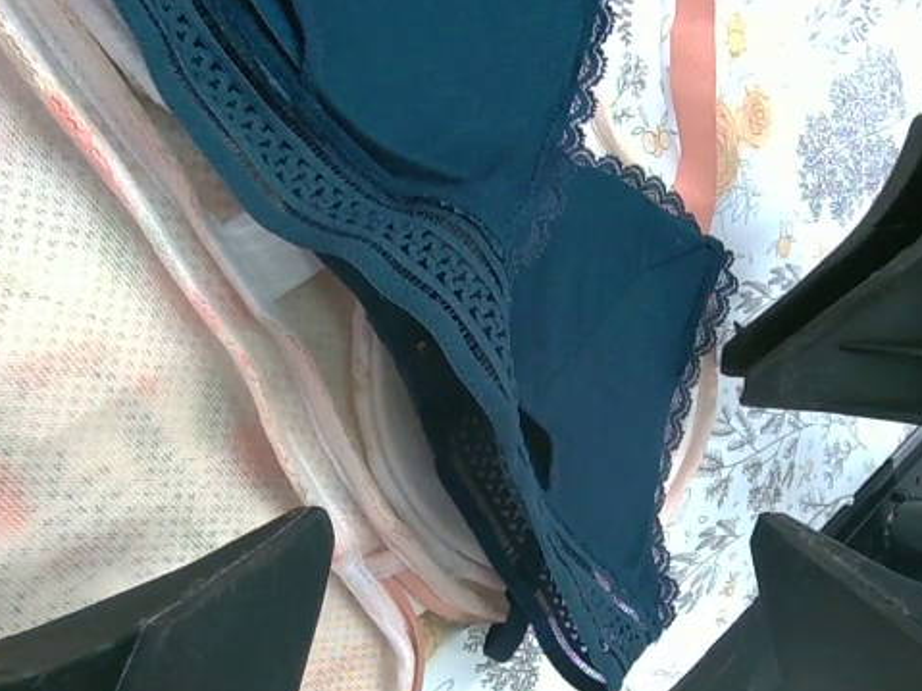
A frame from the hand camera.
For the fingertips to be even with the dark navy blue fabric bra located at column 389, row 110, the arm must advance 8.8 centimetres.
Along the gripper's pointing direction, the floral table cover located at column 834, row 52 lies ahead of the fingertips by 35.1 centimetres.
The left/right gap between the gripper fingers and the floral table cover located at column 834, row 52 measures 16.0 centimetres right.
To line the gripper up with the dark navy blue fabric bra located at column 389, row 110, it needs to move 3.6 centimetres left.
